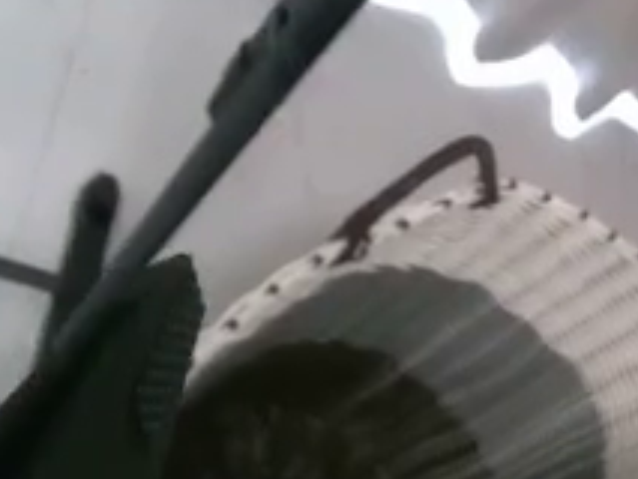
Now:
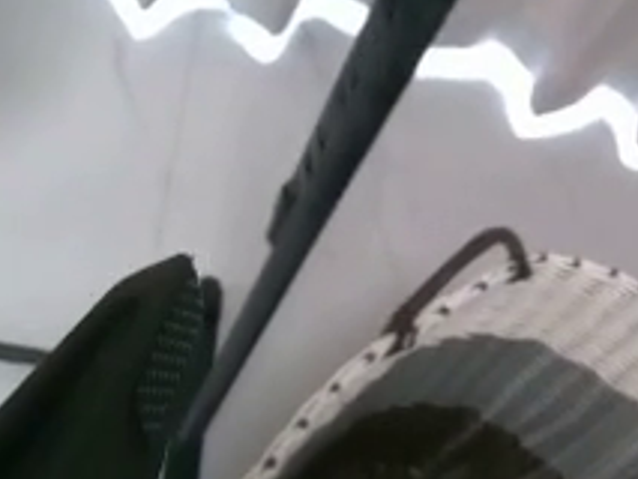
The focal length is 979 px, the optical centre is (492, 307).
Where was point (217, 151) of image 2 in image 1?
[129, 39]
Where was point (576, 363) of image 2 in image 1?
[516, 316]
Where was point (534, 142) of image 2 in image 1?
[471, 90]
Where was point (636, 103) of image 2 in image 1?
[578, 69]
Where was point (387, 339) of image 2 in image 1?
[337, 245]
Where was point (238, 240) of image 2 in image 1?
[147, 145]
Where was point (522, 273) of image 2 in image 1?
[489, 199]
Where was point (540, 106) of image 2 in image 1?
[483, 53]
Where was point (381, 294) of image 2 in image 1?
[300, 225]
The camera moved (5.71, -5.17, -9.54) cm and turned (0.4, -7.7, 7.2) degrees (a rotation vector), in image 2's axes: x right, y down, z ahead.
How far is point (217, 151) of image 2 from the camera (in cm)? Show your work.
In image 1: (129, 39)
Lens distortion: small
Without the rotation = (129, 39) rotated by (-0.4, 7.7, -7.2) degrees = (244, 95)
Disparity in y = 95 − 151 = -56 px
Pixels from centre = 95 − 307 = -212 px
Depth = (focal length × move down − pixels from centre × move ahead) ÷ disparity = (979 × (-5.17) − (-212) × (-9.54)) ÷ (-56) = (-5061.43 − 2022.48) ÷ (-56) = -7083.91 ÷ (-56) = 126.5 cm
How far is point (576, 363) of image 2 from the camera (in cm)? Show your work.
In image 1: (516, 316)
Lens distortion: small
Without the rotation = (516, 316) rotated by (-0.4, 7.7, -7.2) degrees = (650, 312)
Disparity in x = 650 − 576 = 74 px
Pixels from centre = 650 − 492 = 158 px
Depth = (focal length × move right − pixels from centre × move ahead) ÷ disparity = (979 × 5.71 − 158 × (-9.54)) ÷ 74 = (5590.09 − (-1507.32)) ÷ 74 = 7097.41 ÷ 74 = 95.9 cm
